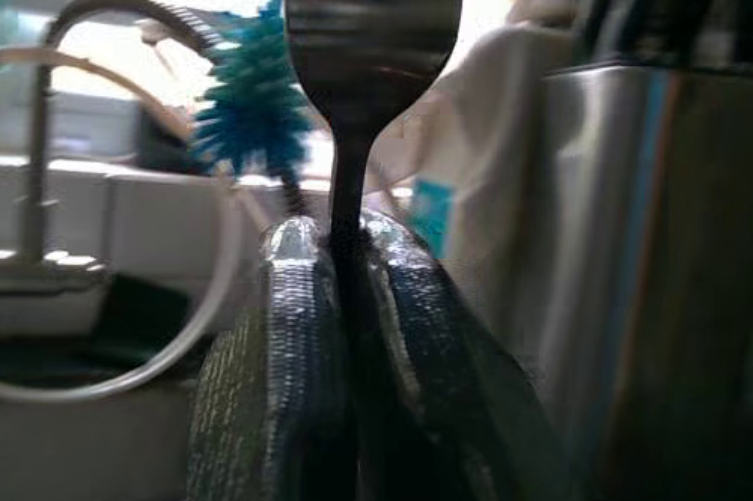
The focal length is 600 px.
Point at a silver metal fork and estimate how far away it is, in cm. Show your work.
Location: (371, 35)
Opposite edges: (289, 42), (456, 38)
Apparent size = √((456 − 289)² + (42 − 38)²) = 167 px
Actual size ≈ 2.6 cm
Distance = focal length × actual size ÷ apparent size = 600 × 2.6 ÷ 167 = 9.3 cm
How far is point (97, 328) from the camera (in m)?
0.452
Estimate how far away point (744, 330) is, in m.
0.304
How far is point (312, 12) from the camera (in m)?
0.093
